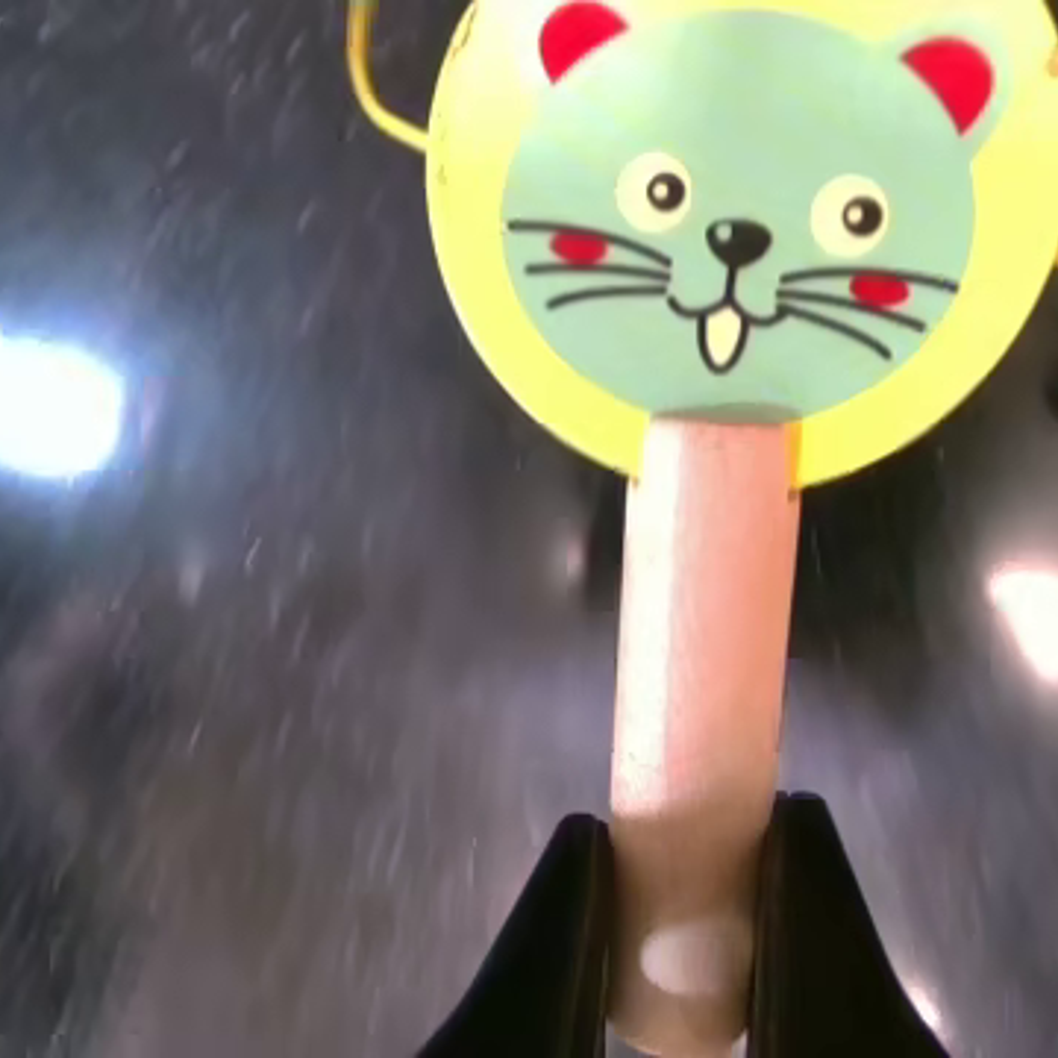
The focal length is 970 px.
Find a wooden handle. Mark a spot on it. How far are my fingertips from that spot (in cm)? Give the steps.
Where the fingertips would meet: pixel (612, 834), depth ≈ 9.9 cm
Wooden handle: pixel (709, 574), depth ≈ 7.5 cm
Ahead = object depth - fingertip depth = 7.5 - 9.9 = -2.4 cm
Right of the fingertips ≈ 0.7 cm
Down from the fingertips ≈ -2.8 cm
Straight-line distance = sqrt(ahead^2 + right^2 + down^2) = sqrt((-2.4)^2 + 0.7^2 + (-2.8)^2) = 3.8 cm
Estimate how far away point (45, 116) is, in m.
0.11
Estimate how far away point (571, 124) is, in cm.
7.0
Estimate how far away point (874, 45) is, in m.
0.07
